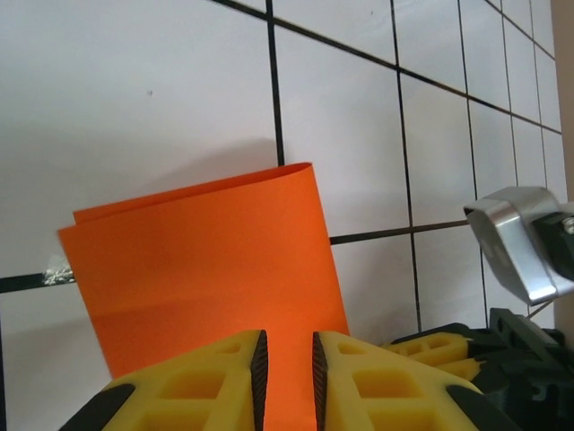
### Operator question: how far should I jog the arm left/right and up/down to center on the folded orange sheet @ [207, 260]? Reply in plain English.
For the TCP to aim directly at the folded orange sheet @ [207, 260], the required in-plane correction is 2.9cm left and 0.2cm up.

### Along the tool's pointing axis, how far past the tip is the folded orange sheet @ [207, 260]? Reply in plain English.
The approach depth from the fingertips to the folded orange sheet @ [207, 260] is about 3.7cm.

